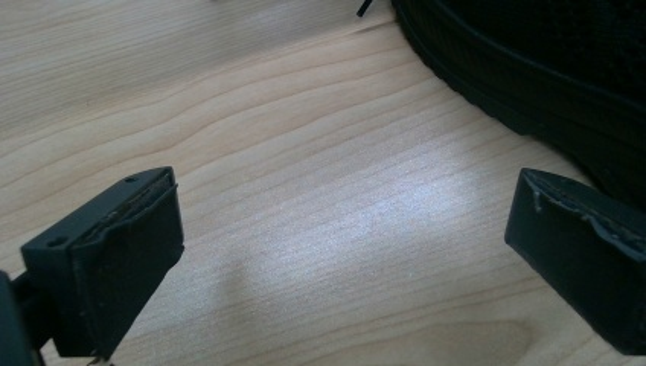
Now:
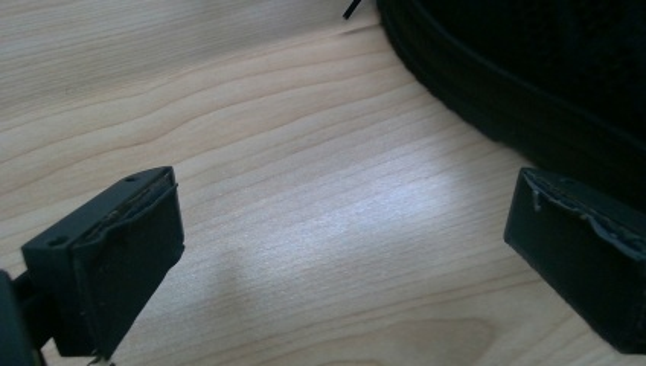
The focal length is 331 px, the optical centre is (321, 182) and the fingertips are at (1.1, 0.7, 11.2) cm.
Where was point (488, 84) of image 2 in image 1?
[514, 74]
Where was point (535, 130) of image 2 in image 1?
[567, 120]
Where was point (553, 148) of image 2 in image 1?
[589, 138]
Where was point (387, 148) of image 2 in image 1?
[409, 146]
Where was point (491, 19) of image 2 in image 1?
[517, 3]
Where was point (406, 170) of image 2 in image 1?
[429, 167]
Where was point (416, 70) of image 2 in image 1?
[435, 65]
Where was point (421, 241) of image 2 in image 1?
[448, 241]
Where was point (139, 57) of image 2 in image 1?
[156, 65]
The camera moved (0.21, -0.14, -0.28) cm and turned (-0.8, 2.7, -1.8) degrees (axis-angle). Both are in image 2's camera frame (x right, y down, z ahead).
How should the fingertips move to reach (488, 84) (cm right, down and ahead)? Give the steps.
In image 1: (514, 74)
Lens distortion: small
Corrected for the turn = (514, 74) rotated by (0.8, -2.7, 1.8) degrees = (498, 78)
Parallax in x = 498 − 488 = 10 px
Pixels from centre = 498 − 321 = 177 px
Depth = (focal length × move right − pixels from centre × move ahead) / parallax = (331 × 0.21 − 177 × (-0.28)) / 10 = (69.51 − (-49.56)) / 10 = 119.07 / 10 = 11.9 cm
Right of the camera = (x − centre x) × depth / focal length = (488 − 321) × 11.9 / 331 = 6.0 cm
Down from the camera = (y − centre y) × depth / focal length = (84 − 182) × 11.9 / 331 = -3.5 cm
Offset = (right, down, depth) − fingertips = (6.0, -3.5, 11.9) − (1.1, 0.7, 11.2) = (4.9, -4.2, 0.7) cm
If I closed now, would that point be between the fingertips? no
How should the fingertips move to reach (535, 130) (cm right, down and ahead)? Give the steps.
In image 1: (567, 120)
Lens distortion: small
Corrected for the turn = (567, 120) rotated by (0.8, -2.7, 1.8) degrees = (546, 125)
Parallax in x = 546 − 535 = 11 px
Pixels from centre = 546 − 321 = 225 px
Depth = (focal length × move right − pixels from centre × move ahead) / parallax = (331 × 0.21 − 225 × (-0.28)) / 11 = (69.51 − (-63)) / 11 = 132.51 / 11 = 12.0 cm
Right of the camera = (x − centre x) × depth / focal length = (535 − 321) × 12.0 / 331 = 7.8 cm
Down from the camera = (y − centre y) × depth / focal length = (130 − 182) × 12.0 / 331 = -1.9 cm
Offset = (right, down, depth) − fingertips = (7.8, -1.9, 12.0) − (1.1, 0.7, 11.2) = (6.7, -2.6, 0.8) cm
If I closed now, would that point be between the fingertips? no
